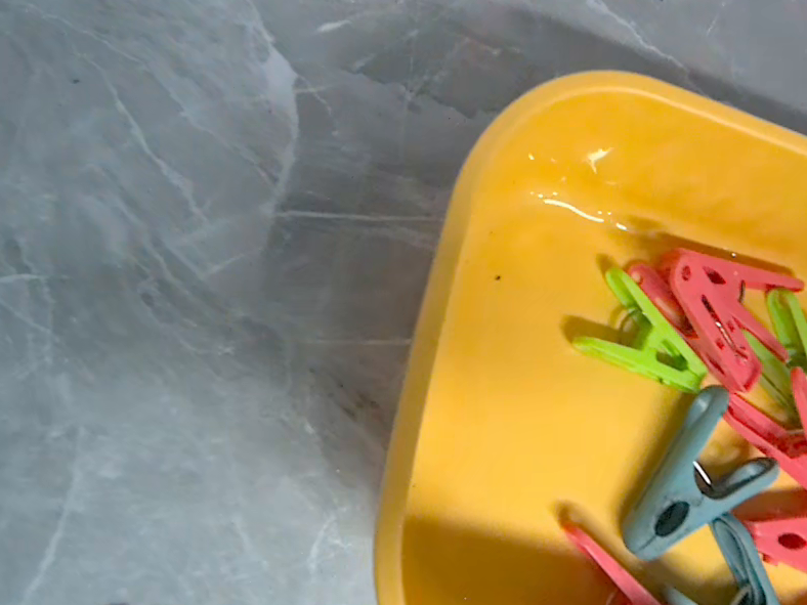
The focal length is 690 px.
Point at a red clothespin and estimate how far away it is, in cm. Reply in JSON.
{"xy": [708, 282], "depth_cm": 23.2}
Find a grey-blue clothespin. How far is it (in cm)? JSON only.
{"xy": [680, 499], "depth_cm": 22.1}
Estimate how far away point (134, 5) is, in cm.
21.9
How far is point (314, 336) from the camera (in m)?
0.216
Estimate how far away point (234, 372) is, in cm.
20.8
